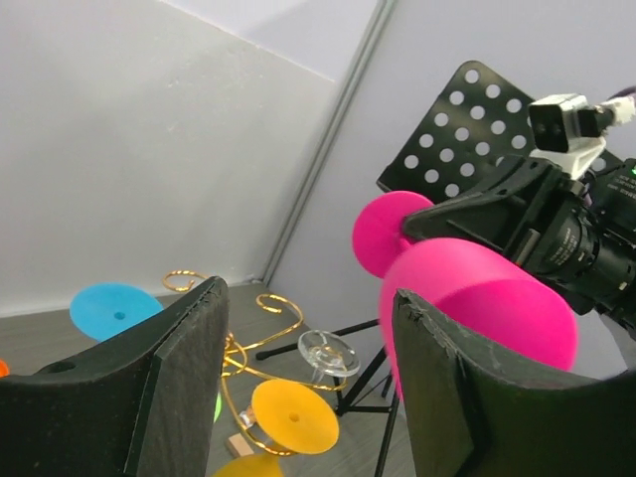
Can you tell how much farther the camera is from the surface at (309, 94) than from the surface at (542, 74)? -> Estimated 19.4 centimetres.
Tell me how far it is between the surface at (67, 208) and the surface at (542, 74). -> Best guess: 90.9 centimetres.
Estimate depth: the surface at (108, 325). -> Looks like 34.7 centimetres.
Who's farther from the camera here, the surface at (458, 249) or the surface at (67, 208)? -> The surface at (67, 208) is further.
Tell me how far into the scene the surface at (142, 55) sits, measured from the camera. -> Somewhere near 70.1 centimetres.
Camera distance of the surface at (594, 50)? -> 76.0 centimetres or so.
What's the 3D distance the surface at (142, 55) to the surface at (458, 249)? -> It comes to 67.5 centimetres.
